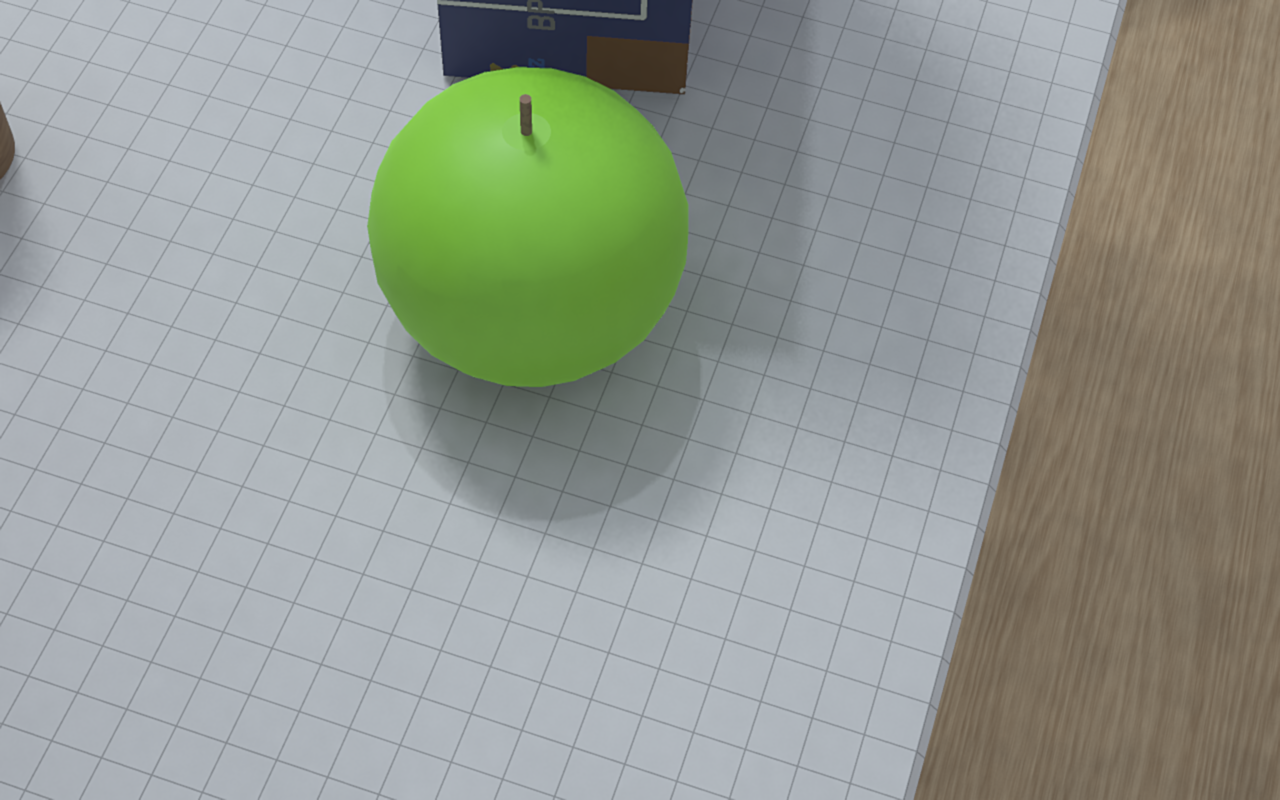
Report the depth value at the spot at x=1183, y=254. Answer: About 137.9 cm.
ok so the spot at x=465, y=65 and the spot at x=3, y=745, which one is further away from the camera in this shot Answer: The spot at x=465, y=65.
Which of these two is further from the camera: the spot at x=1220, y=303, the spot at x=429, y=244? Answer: The spot at x=1220, y=303.
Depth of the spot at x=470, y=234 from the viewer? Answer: About 38.7 cm.
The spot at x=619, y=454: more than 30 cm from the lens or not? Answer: Yes.
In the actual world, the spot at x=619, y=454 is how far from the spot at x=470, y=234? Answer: About 6.9 cm.
